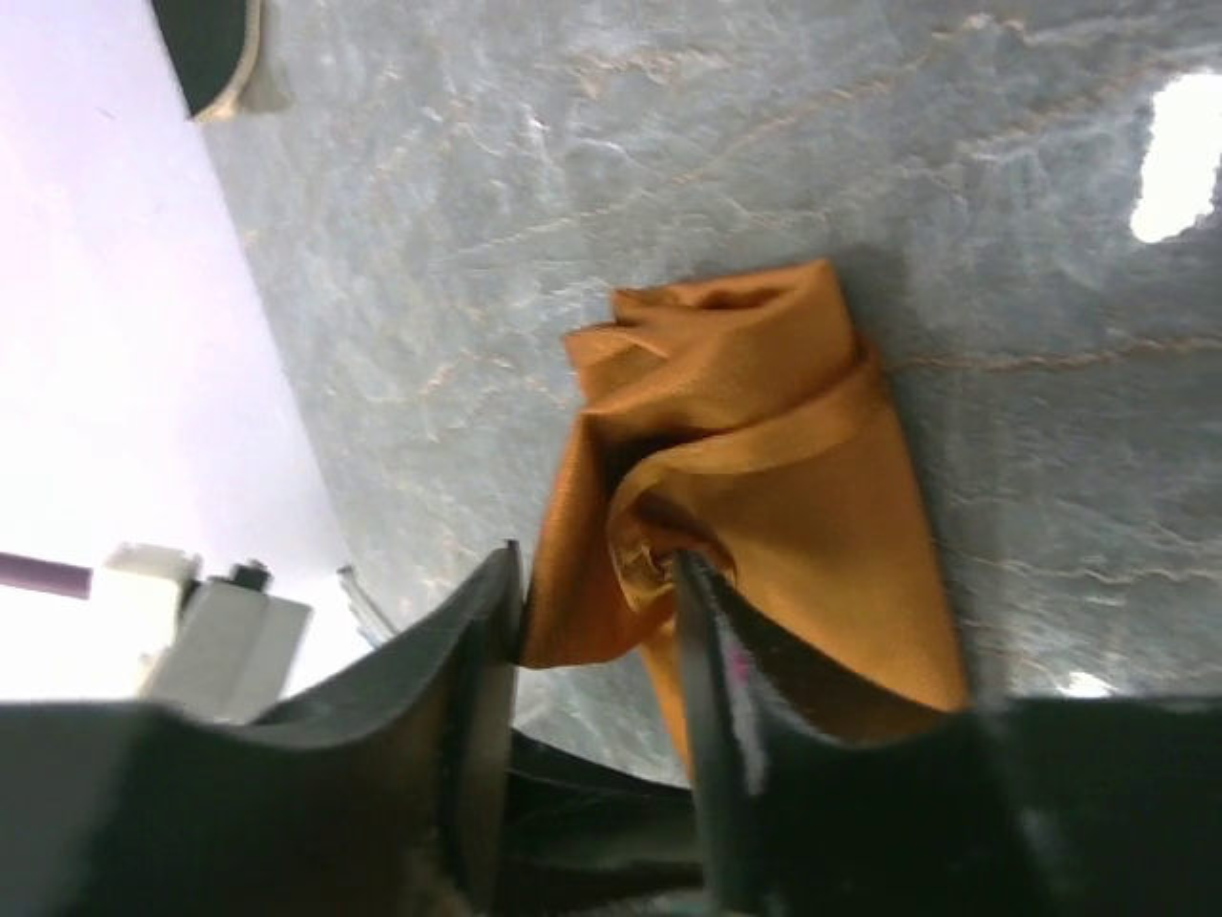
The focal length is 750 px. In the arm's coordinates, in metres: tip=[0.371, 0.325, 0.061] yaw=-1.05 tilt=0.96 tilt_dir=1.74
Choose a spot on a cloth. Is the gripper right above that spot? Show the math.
Cloth: at (736, 438)
Where the gripper would land: (597, 564)
Offset right in the picture ~ 0.013 m
Offset up in the picture ~ 0.026 m
Picture right, in the arm's axes = (cos(yaw), sin(yaw)) = (cos(-1.05), sin(-1.05)) = (0.498, -0.867)
Picture up, in the arm's axes = (-sin(yaw), cos(yaw)) = (0.867, 0.498)
Move = offset right * picture right + offset up * picture up = 0.013 * (0.498, -0.867) + 0.026 * (0.867, 0.498) = (0.029, 0.002) m
Target = tip + move = (0.371, 0.325) + (0.029, 0.002) = (0.400, 0.327) m
Length of the move = sqrt(0.029**2 + 0.002**2) = 0.029 m
Lined up (within 0.02 m)? 0.029 >= 0.02, so no
